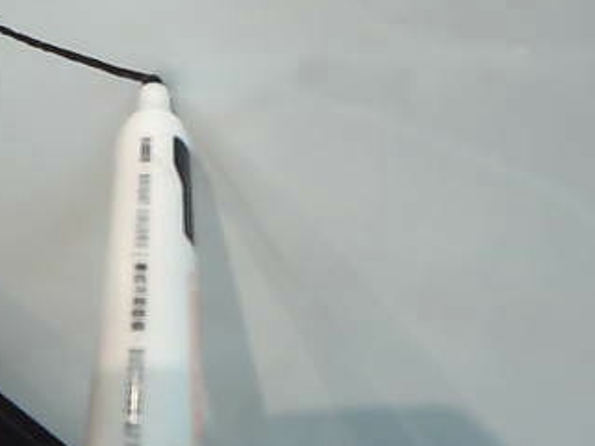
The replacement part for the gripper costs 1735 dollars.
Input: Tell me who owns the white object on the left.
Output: Can't tell from the photo.
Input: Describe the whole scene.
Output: A white marker with printing along its body points up on the left side, its tip at the end of a dark line that runs to the left edge. The background is a smooth, pale grey surface with soft shadows and faint streaks. A dark shape shows in the bottom left corner.
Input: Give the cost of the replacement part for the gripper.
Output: The replacement part costs 1735 dollars.
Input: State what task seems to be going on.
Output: A marker seems to be drawing a black line on a pale surface.
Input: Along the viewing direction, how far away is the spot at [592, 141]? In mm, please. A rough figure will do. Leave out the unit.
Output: 134
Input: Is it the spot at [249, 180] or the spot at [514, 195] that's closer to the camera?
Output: spot at [514, 195]
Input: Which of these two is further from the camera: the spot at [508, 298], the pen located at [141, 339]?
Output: spot at [508, 298]
